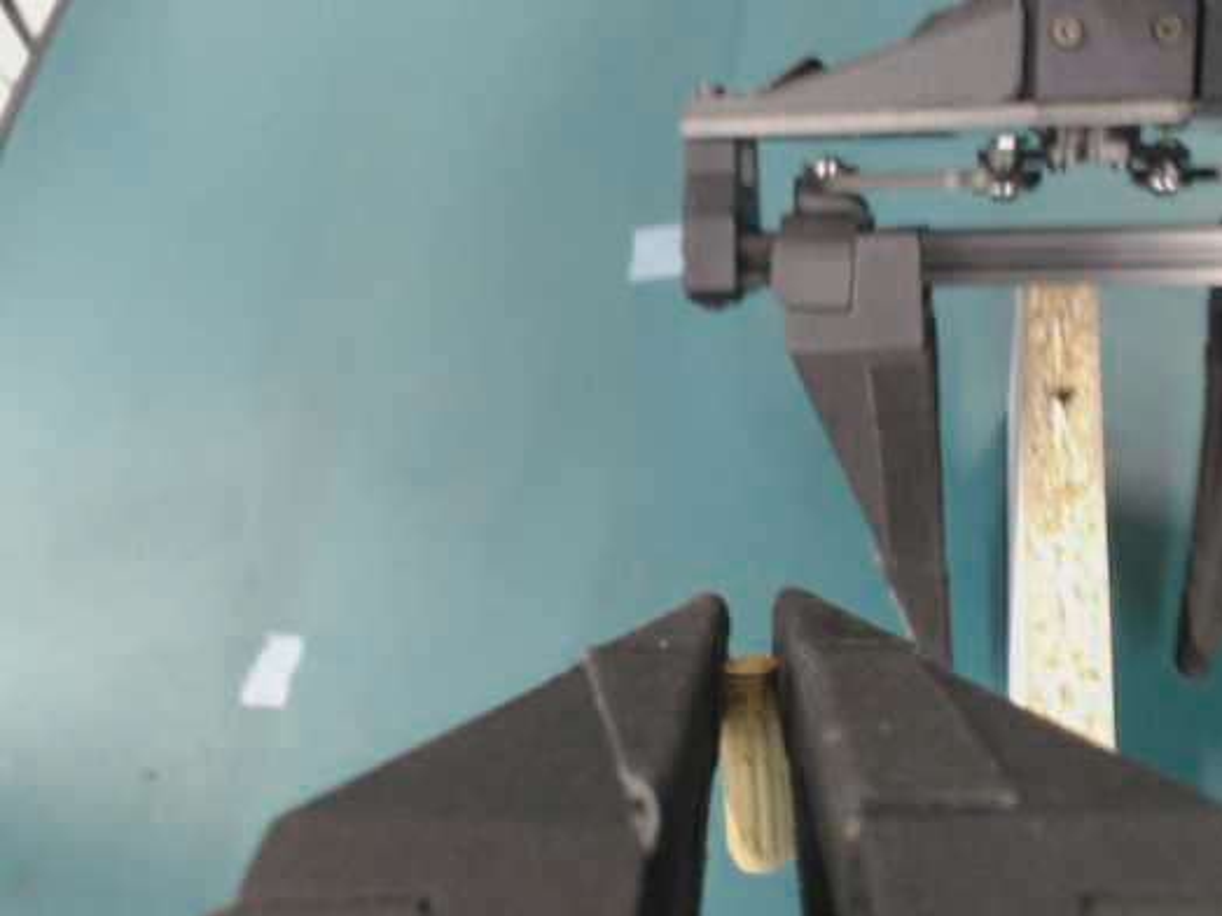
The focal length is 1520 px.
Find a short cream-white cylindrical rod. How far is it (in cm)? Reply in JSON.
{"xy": [753, 797], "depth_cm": 15.2}
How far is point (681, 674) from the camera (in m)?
0.12
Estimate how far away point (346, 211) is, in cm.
42.8
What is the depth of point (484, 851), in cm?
8.8
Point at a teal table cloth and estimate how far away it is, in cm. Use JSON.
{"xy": [353, 351], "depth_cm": 39.7}
